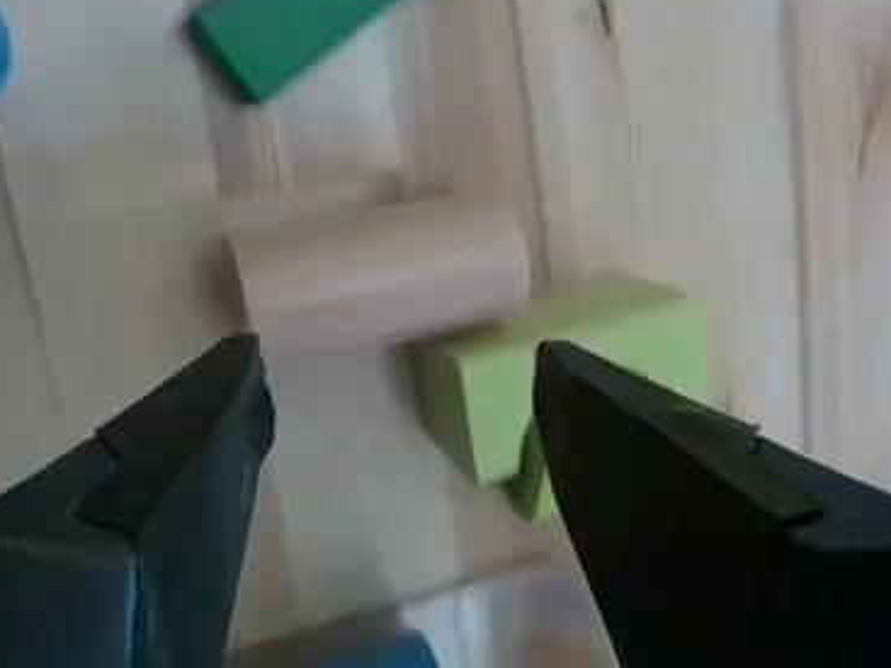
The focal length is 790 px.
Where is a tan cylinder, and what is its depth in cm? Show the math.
Position in the image: (375, 270)
Edge pixels: (245, 307), (524, 242)
Span in the image = sqrt((524 - 245)^2 + (307 - 242)^2) = 286 px
True span: about 6.0 cm
Depth = focal length * true span / span in the image = 790 * 6.0 / 286 = 16.6 cm
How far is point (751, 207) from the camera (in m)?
0.21
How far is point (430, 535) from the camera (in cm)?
20.2
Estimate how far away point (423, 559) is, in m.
0.20
